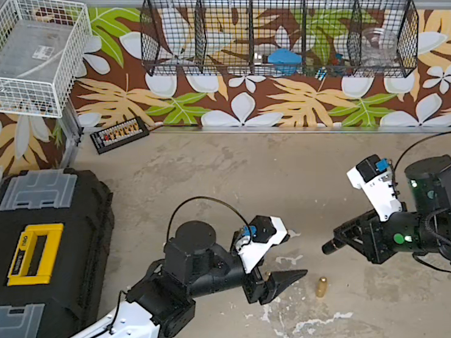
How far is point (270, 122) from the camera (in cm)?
126.1
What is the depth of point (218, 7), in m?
0.943
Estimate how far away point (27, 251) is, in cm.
79.7
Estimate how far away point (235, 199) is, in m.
1.088
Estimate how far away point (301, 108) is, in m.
1.218
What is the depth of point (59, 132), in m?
1.206
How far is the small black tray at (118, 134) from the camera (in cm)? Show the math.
True size ≈ 14.2 cm
Endpoints: (93, 143), (144, 124)
Size in pixels = √((144 - 93)² + (143 - 124)²) = 54 px
Focal length ≈ 450 px
Distance from the camera = focal length · true size / size in pixels = 450 · 14.2 / 54 = 118.3 cm
